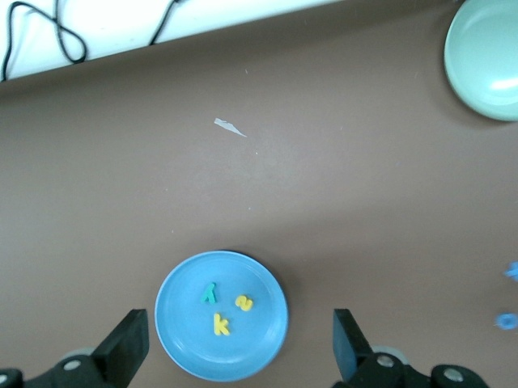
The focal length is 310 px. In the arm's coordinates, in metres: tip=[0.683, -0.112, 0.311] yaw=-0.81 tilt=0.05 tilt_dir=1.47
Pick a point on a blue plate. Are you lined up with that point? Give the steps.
Blue plate: pixel (175, 323)
Spot straight below the gripper: (262, 227)
Gap right in the picture ~ -0.134 m
Gap up in the picture ~ -0.144 m
Picture right, in the arm's axes = (cos(yaw), sin(yaw)) = (cos(-0.81), sin(-0.81)) = (0.689, -0.724)
Picture up, in the arm's axes = (-sin(yaw), cos(yaw)) = (0.724, 0.689)
Move = gap right * picture right + gap up * picture up = -0.134 * (0.689, -0.724) + (-0.144) * (0.724, 0.689) = (-0.197, -0.002) m
New position = tip + move = (0.683, -0.112) + (-0.197, -0.002) = (0.486, -0.114) m
Length of the move = sqrt((-0.197)**2 + (-0.002)**2) = 0.197 m
Lined up (within 0.02 m)? 0.197 >= 0.02, so no
